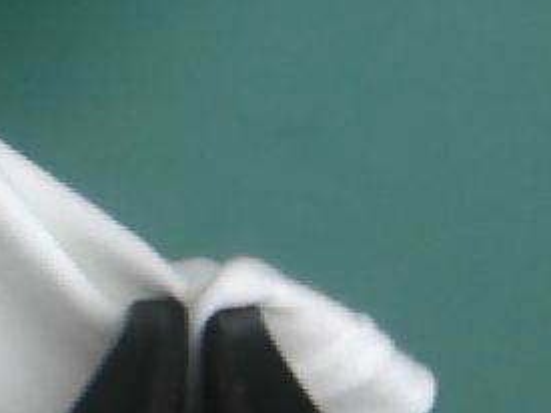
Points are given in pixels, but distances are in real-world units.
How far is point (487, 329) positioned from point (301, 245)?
7.6cm

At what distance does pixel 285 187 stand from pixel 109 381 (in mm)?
288

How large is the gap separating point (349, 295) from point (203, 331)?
0.27 metres

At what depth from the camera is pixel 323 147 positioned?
0.39 metres

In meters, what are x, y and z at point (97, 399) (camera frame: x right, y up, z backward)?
(-0.017, -0.018, -0.094)

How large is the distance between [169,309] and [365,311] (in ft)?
0.88

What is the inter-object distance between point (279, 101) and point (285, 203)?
0.137 ft

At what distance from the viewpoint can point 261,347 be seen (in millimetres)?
106

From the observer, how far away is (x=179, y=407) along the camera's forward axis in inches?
3.80

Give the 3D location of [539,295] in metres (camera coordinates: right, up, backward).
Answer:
(0.100, -0.033, -0.397)

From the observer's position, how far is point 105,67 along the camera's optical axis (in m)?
0.38

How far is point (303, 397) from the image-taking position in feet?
0.32

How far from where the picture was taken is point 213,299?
4.77 inches

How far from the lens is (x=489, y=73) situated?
417 mm

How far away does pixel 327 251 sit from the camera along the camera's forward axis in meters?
0.38

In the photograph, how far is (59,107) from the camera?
0.37 m

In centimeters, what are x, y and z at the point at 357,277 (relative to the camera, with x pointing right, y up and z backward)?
(3.0, -2.6, -38.1)
